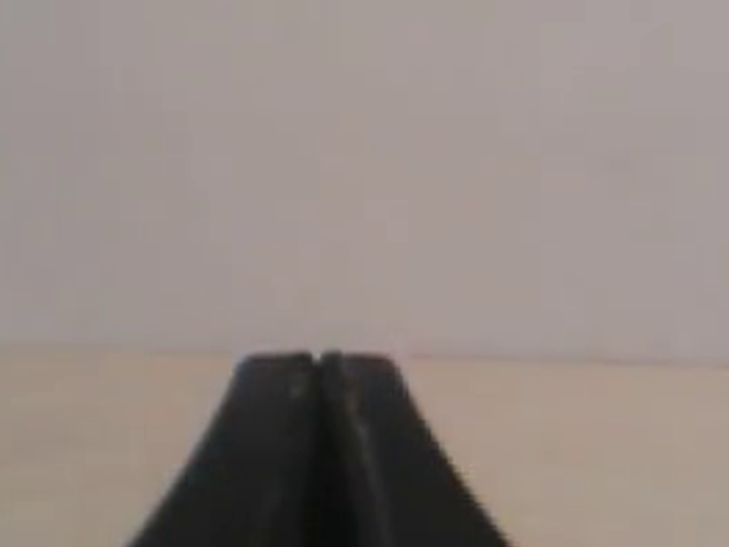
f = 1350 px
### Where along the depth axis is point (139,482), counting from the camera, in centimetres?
About 69.9 cm.

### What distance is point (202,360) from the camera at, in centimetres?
Close to 80.4 cm.

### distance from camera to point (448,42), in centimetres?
Approximately 71.9 cm.

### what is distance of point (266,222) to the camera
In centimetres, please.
Roughly 77.5 cm from the viewpoint.

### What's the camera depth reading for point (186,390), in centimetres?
It's roughly 77.6 cm from the lens.

